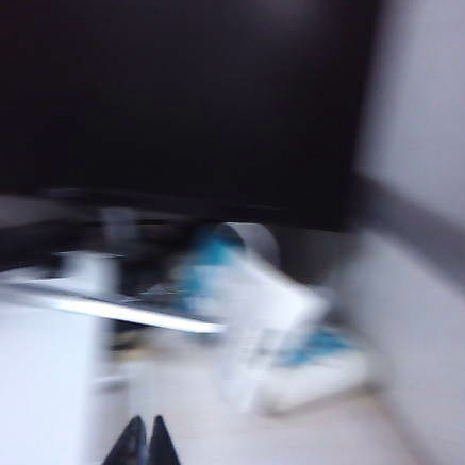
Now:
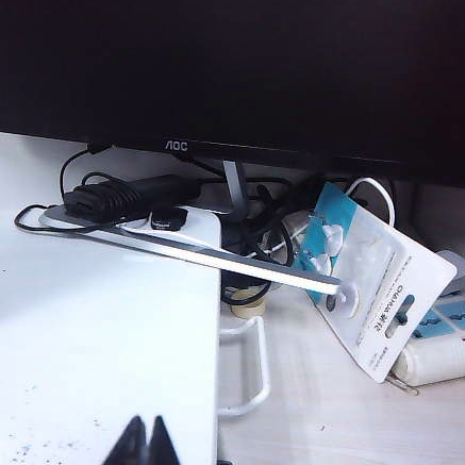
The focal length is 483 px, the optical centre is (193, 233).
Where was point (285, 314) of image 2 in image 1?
[162, 355]
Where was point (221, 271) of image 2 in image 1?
[99, 319]
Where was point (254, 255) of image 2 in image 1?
[135, 299]
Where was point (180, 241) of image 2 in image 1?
[58, 289]
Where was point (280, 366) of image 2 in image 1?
[158, 408]
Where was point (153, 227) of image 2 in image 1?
[31, 276]
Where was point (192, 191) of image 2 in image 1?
[74, 235]
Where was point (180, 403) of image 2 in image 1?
[48, 461]
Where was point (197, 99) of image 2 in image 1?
[70, 149]
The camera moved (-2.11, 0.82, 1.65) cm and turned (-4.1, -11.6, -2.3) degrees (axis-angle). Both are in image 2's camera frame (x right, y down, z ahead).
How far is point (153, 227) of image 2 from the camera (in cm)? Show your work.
Same point in image 1: (31, 276)
Lens distortion: small
Without the rotation = (31, 276) rotated by (4.1, 11.6, 2.3) degrees = (134, 236)
Shift in x = 134 - 153 = -19 px
Pixels from centre = 134 - 193 = -59 px
Depth = (focal length × move right - pixels from centre × move ahead) / shift = (483 × (-2.11) - (-59) × 1.65) / (-19) = (-1019.13 - (-97.35)) / (-19) = -921.78 / (-19) = 48.5 cm
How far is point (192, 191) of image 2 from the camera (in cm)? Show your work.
Same point in image 1: (74, 235)
Lens distortion: small
Without the rotation = (74, 235) rotated by (4.1, 11.6, 2.3) degrees = (175, 198)
Shift in x = 175 - 192 = -17 px
Pixels from centre = 175 - 193 = -18 px
Depth = (focal length × move right - pixels from centre × move ahead) / shift = (483 × (-2.11) - (-18) × 1.65) / (-17) = (-1019.13 - (-29.7)) / (-17) = -989.43 / (-17) = 58.2 cm
